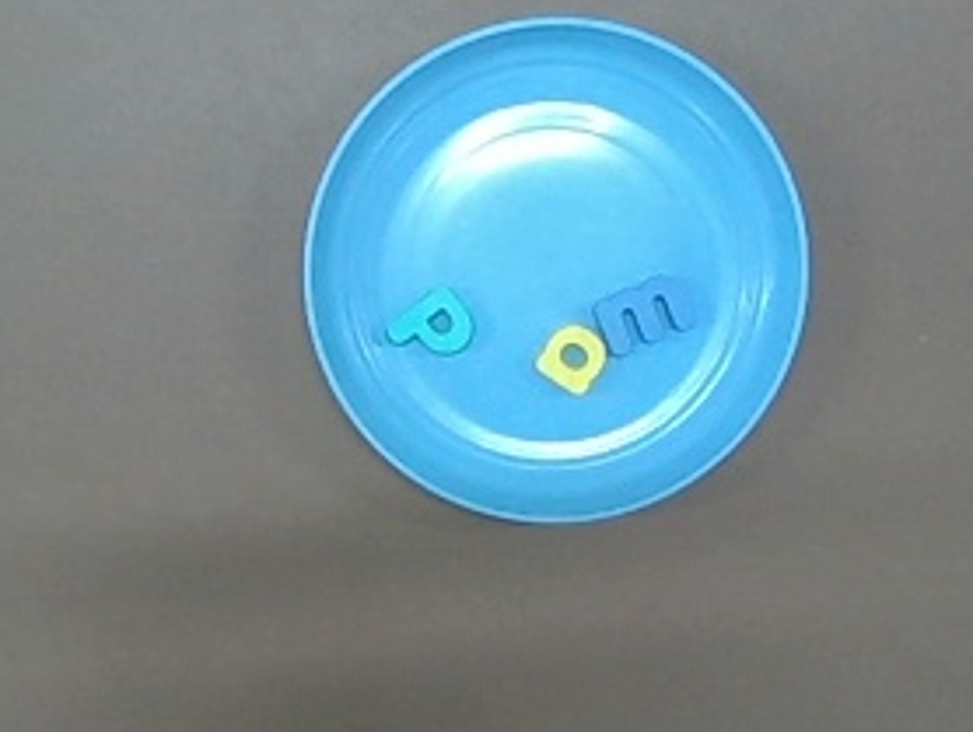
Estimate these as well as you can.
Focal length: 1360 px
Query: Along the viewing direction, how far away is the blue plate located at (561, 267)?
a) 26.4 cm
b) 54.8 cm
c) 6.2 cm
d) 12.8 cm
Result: b
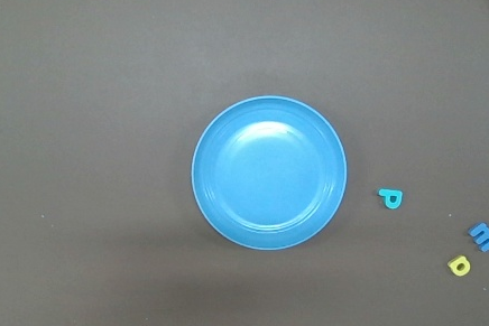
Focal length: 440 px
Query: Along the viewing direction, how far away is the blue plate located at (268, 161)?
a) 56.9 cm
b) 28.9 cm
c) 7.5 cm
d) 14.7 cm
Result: a
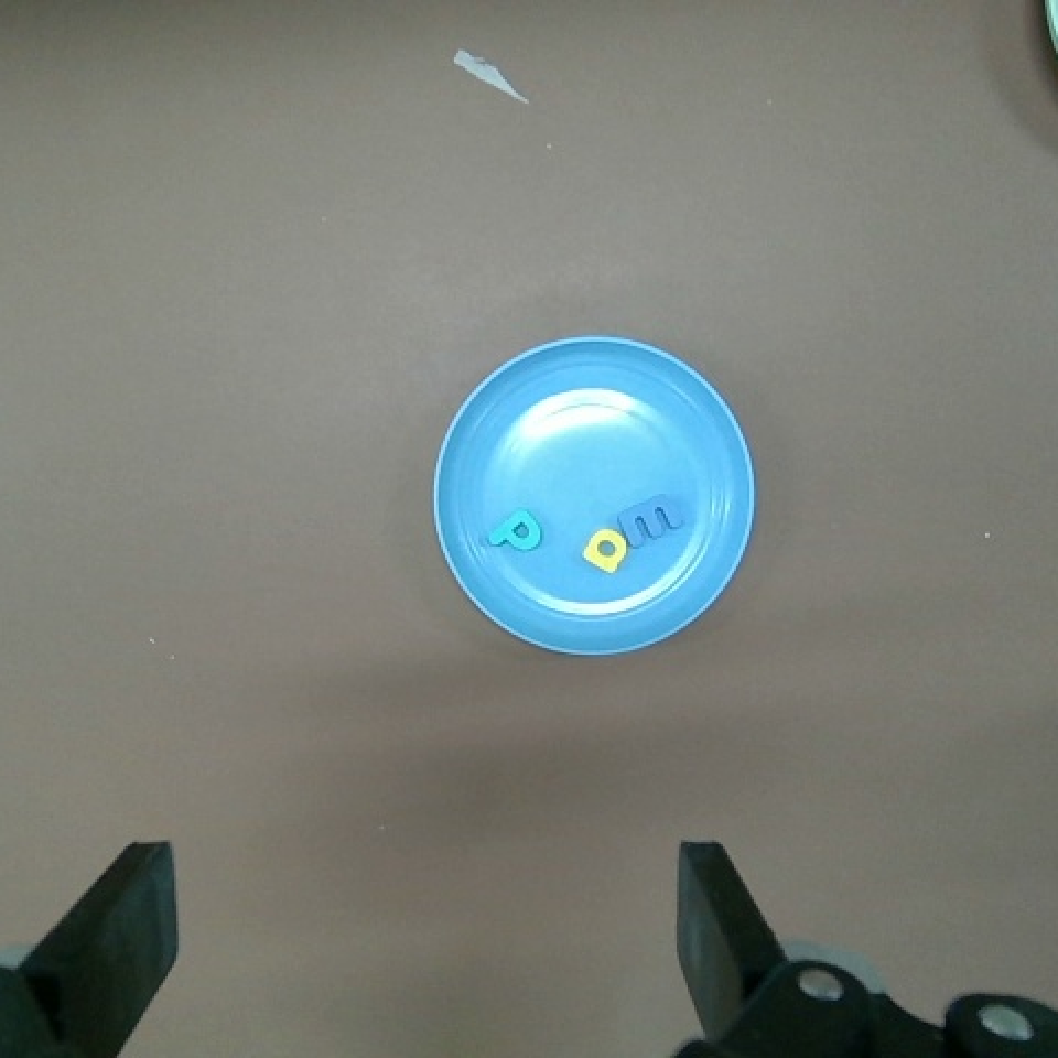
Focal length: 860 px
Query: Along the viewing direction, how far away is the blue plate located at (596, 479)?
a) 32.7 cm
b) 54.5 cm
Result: b
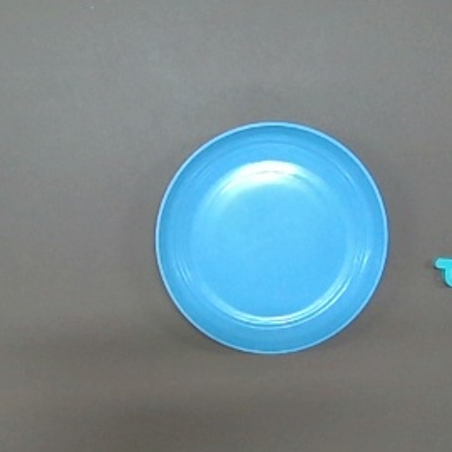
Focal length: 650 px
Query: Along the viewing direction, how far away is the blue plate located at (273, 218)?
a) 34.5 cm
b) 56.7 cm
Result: b
